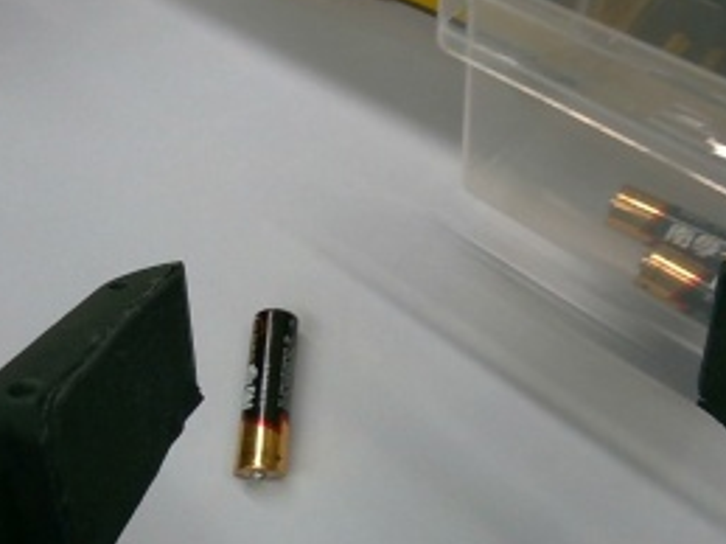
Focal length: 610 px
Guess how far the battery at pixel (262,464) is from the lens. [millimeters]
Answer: Roughly 168 mm
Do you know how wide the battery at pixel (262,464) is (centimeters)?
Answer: Roughly 1.3 cm
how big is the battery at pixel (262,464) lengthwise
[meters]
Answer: Roughly 0.051 m
